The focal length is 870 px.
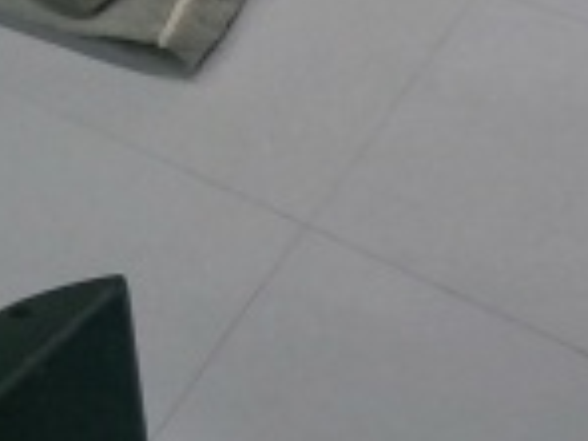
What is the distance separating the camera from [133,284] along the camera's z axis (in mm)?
226

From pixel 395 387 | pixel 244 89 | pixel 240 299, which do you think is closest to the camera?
pixel 395 387

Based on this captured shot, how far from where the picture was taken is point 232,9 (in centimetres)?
26.3

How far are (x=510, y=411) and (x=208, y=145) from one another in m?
0.111

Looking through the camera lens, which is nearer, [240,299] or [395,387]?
[395,387]

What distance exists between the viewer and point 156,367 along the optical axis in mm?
212

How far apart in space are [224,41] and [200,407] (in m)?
0.112

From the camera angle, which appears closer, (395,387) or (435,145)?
(395,387)

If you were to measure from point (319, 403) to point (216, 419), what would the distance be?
2.4cm

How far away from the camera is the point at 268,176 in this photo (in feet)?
0.769

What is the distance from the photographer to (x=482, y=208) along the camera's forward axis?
21.3cm

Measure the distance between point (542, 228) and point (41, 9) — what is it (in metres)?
0.165

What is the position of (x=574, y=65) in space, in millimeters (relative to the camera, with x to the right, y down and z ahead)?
(77, -43, 229)

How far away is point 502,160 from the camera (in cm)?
21.9

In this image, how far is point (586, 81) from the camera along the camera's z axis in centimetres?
22.6

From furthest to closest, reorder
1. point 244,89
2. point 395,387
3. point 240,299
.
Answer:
point 244,89 > point 240,299 > point 395,387

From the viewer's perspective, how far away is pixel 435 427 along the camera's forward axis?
0.186 meters

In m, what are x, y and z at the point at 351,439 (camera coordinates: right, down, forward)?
(0.013, 0.048, 0.190)

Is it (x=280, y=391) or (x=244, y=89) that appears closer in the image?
(x=280, y=391)

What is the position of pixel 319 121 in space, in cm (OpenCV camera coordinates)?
(0.8, -2.7, 24.0)

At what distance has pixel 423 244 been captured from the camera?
21.1 centimetres

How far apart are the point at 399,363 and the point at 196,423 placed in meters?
0.047

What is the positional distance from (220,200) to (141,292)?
0.031m
